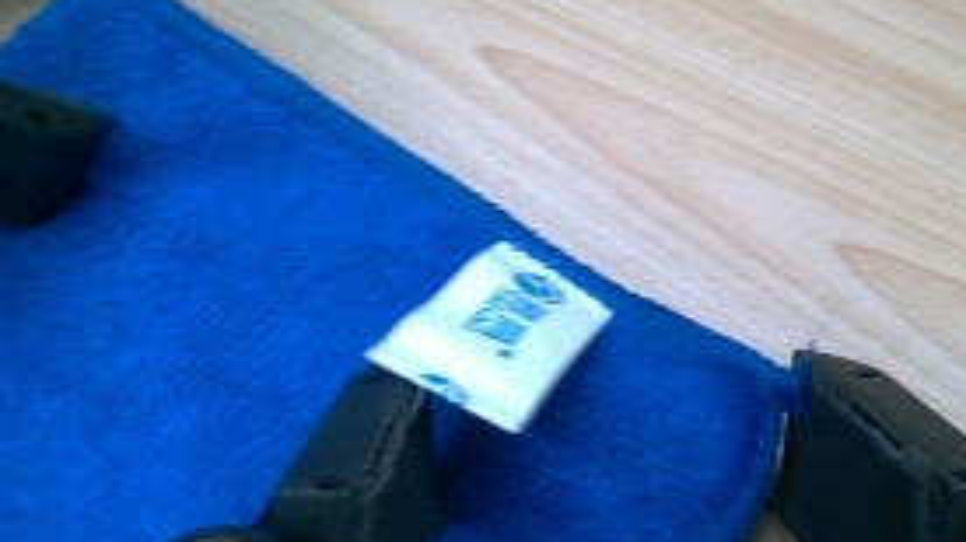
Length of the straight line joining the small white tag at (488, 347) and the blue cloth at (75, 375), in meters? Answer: 0.057m.
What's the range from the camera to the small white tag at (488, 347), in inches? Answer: 3.4in.
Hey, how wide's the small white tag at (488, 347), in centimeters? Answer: 1.7cm.
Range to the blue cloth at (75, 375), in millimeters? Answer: 99mm.
